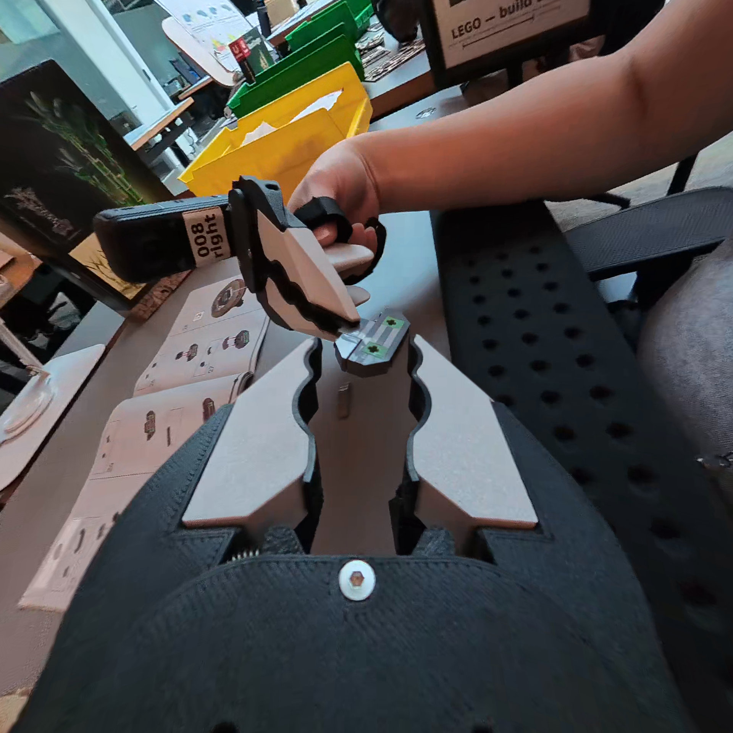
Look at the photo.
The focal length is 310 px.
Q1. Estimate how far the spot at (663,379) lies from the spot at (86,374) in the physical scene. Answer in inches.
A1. Around 26 inches.

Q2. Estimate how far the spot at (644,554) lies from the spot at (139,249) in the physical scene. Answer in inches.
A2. Around 12 inches.

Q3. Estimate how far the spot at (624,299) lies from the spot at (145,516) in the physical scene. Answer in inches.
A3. Around 19 inches.

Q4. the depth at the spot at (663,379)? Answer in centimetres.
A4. Around 20 centimetres.

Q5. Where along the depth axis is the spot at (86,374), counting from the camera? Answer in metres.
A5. Around 0.45 metres.

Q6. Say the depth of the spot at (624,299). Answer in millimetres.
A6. Around 379 millimetres.

